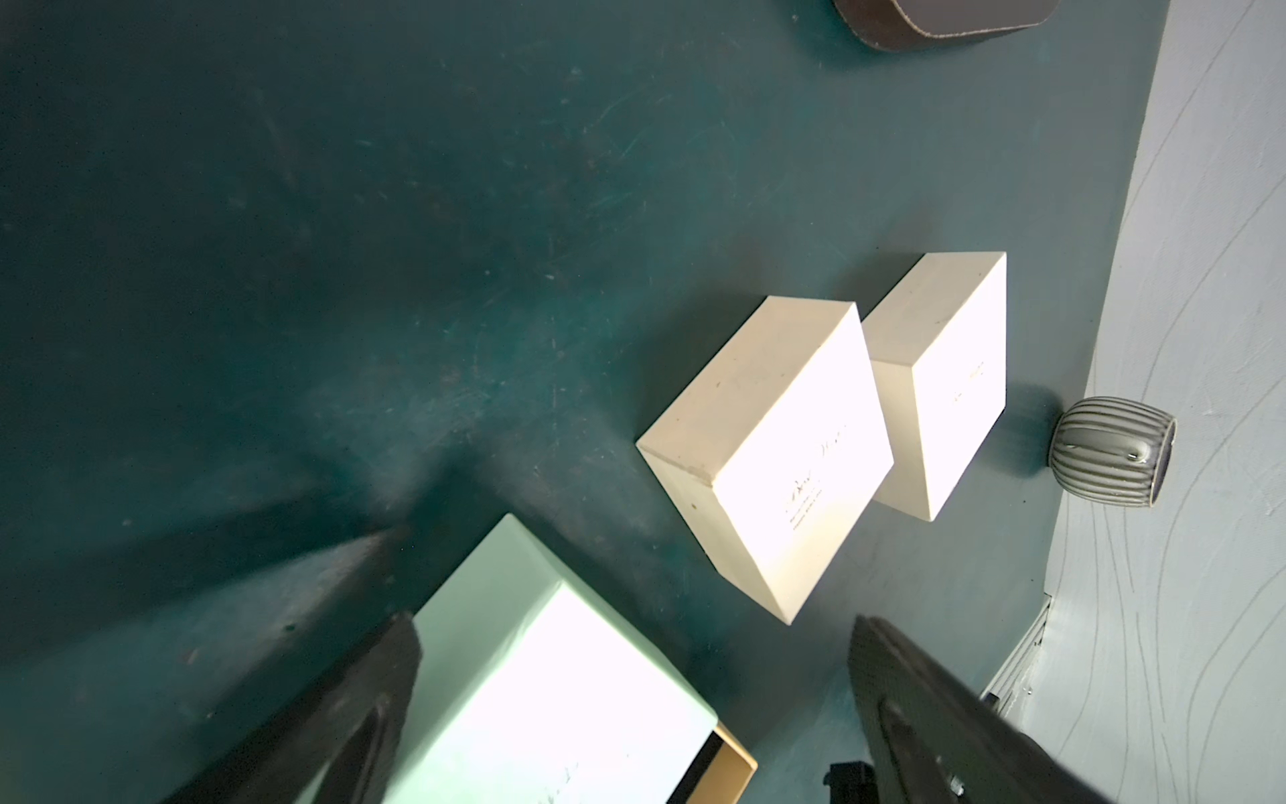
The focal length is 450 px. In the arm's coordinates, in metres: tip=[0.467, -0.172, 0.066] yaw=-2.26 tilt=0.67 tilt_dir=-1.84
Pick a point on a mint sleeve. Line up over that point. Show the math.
Mint sleeve: at (556, 660)
Going straight down, the gripper lands at: (599, 603)
Error right in the image ≈ -0.012 m
Error up in the image ≈ -0.009 m
Image right, in the arm's axes = (cos(yaw), sin(yaw)) = (cos(-2.26), sin(-2.26)) = (-0.636, -0.772)
Image up, in the arm's axes = (-sin(yaw), cos(yaw)) = (0.772, -0.636)
Move = error right × image right + error up × image up = -0.012 × (-0.636, -0.772) + (-0.009) × (0.772, -0.636) = (0.001, 0.015) m
Goal = tip + move = (0.467, -0.172) + (0.001, 0.015) = (0.468, -0.157) m
Distance to move = √(0.001² + 0.015²) = 0.015 m
Lined up before moving (within 0.02 m)? 0.015 < 0.02, so yes
